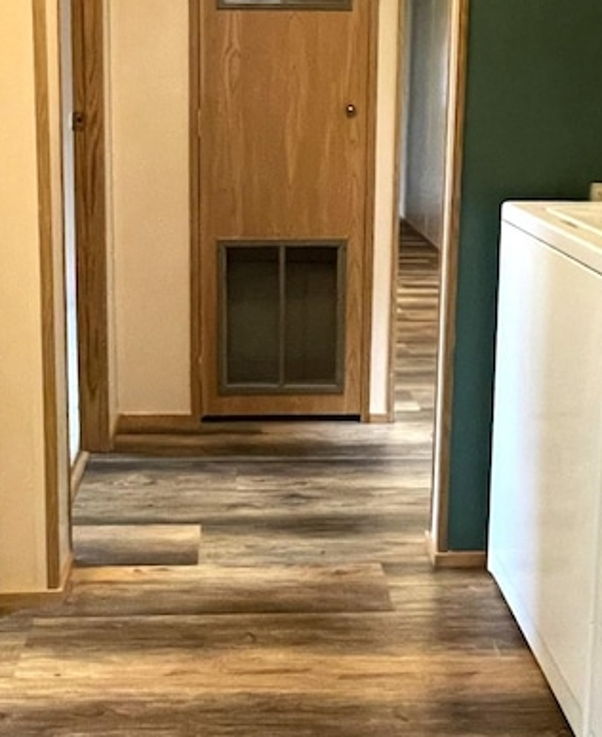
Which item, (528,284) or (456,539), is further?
(456,539)

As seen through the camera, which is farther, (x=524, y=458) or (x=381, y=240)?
(x=381, y=240)

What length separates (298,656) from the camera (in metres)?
2.38

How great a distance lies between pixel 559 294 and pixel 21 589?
1.36 metres

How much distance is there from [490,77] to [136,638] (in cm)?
148

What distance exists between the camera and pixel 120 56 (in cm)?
354

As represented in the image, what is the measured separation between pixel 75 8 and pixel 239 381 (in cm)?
136

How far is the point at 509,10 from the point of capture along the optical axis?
2.50m

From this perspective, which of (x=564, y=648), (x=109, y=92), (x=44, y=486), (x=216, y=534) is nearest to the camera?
(x=564, y=648)

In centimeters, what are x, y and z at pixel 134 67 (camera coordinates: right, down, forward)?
(-54, -98, 356)

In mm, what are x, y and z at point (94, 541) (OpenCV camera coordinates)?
(-540, 449, 2938)

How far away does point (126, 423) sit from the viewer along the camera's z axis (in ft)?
12.6

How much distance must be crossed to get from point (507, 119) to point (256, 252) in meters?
1.36

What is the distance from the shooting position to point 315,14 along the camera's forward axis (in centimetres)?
355

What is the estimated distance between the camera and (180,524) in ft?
10.0

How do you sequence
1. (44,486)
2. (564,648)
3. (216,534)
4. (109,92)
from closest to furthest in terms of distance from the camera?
(564,648) → (44,486) → (216,534) → (109,92)

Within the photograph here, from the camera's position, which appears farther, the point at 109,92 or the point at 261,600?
the point at 109,92

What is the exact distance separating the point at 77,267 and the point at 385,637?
5.37 ft

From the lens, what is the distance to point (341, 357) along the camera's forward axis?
3.87m

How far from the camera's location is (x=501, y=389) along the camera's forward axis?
260 cm

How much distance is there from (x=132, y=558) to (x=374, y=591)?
0.62 metres

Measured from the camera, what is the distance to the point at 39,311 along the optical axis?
7.90 feet

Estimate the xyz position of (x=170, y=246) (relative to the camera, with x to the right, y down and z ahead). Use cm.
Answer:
(-44, -41, 372)
